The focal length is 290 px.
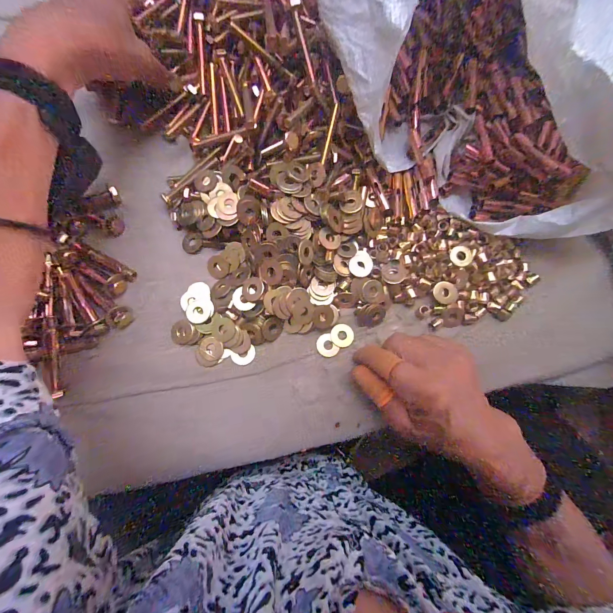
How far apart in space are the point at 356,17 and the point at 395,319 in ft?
0.759

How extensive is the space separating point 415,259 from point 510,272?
0.090 meters

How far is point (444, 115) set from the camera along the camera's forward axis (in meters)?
0.277

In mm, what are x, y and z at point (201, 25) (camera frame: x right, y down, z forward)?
(-94, -252, 263)

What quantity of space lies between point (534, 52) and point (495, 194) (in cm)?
11.5

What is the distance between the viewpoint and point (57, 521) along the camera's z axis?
114 millimetres

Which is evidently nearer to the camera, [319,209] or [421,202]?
[319,209]

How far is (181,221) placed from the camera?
10.76 inches

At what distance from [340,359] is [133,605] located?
0.193 m

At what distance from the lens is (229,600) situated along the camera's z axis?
15.8 cm

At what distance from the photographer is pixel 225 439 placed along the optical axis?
253 mm

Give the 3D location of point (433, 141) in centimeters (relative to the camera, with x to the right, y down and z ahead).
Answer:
(12.1, -15.7, 27.8)

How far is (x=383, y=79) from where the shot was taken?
208mm

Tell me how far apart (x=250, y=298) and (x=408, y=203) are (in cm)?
17.2

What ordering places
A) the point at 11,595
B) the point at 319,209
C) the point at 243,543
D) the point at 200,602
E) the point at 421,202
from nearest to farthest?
the point at 11,595 → the point at 200,602 → the point at 243,543 → the point at 319,209 → the point at 421,202

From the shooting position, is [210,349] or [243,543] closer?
[243,543]

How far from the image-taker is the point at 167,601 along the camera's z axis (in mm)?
127

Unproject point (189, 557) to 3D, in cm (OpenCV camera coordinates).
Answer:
(-6.1, 13.0, 15.2)

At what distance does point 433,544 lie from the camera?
25.7cm

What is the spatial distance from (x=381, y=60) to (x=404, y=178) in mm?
99

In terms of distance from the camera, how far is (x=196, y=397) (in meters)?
0.257

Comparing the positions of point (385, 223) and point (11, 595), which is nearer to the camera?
point (11, 595)

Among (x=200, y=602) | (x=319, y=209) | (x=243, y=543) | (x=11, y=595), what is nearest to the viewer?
(x=11, y=595)
